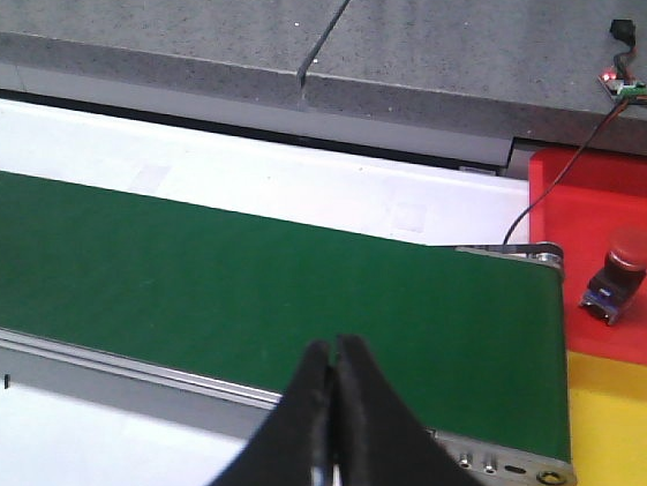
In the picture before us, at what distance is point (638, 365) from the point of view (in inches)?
15.99

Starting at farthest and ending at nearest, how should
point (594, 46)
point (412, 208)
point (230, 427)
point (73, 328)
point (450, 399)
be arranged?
1. point (594, 46)
2. point (412, 208)
3. point (230, 427)
4. point (73, 328)
5. point (450, 399)

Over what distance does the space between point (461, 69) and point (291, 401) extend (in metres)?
0.550

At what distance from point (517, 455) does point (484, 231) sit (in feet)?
0.872

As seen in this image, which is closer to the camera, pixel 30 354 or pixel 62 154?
pixel 30 354

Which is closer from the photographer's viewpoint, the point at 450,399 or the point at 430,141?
the point at 450,399

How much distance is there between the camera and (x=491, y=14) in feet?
2.205

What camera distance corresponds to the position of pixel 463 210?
22.38 inches

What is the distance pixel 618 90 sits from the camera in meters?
0.527

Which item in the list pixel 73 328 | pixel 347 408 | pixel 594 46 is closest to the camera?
pixel 347 408

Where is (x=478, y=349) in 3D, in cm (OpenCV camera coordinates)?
(10.0, 6.9, 36.9)

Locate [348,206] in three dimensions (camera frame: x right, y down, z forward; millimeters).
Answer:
(26, -37, 572)

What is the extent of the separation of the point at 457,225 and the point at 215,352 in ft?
0.938

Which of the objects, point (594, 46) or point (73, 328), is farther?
point (594, 46)

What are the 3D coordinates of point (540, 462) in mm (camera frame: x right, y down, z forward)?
(120, 121, 318)

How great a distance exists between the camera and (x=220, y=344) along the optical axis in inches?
14.65

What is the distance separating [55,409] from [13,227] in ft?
0.471

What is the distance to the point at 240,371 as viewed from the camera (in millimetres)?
358

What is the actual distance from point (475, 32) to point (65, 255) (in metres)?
0.486

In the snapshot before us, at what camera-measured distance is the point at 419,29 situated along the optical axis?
2.110 ft

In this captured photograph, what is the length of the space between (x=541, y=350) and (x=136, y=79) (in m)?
0.502

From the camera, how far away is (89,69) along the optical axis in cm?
64.0

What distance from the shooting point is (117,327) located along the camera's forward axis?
38.2cm
